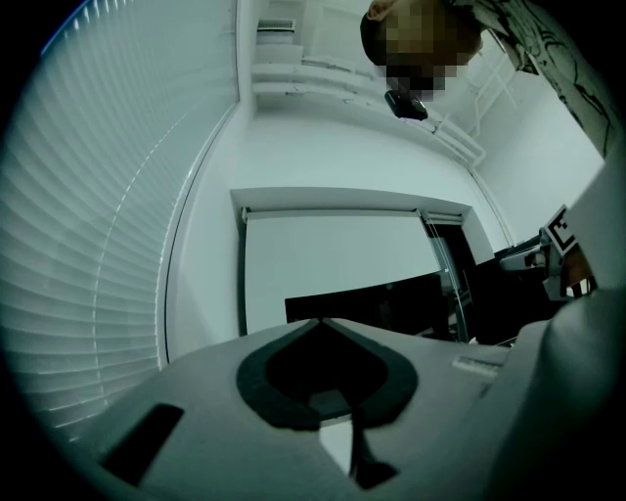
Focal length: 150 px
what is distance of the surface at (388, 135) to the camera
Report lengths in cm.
Approximately 127.9cm

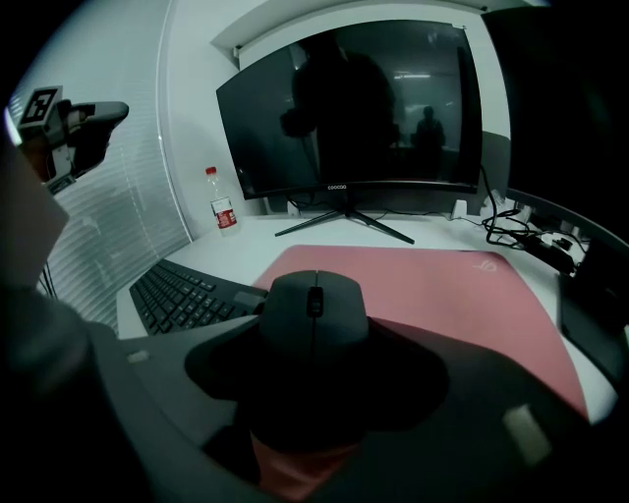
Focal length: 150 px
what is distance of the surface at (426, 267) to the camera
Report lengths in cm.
Approximately 18.9cm

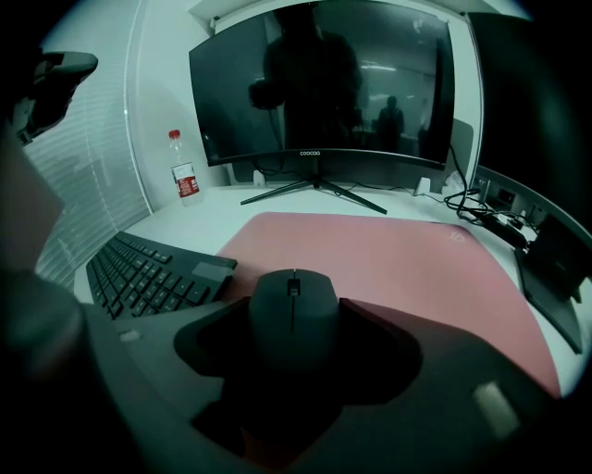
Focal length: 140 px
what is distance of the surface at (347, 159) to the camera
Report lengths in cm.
Approximately 35.6cm

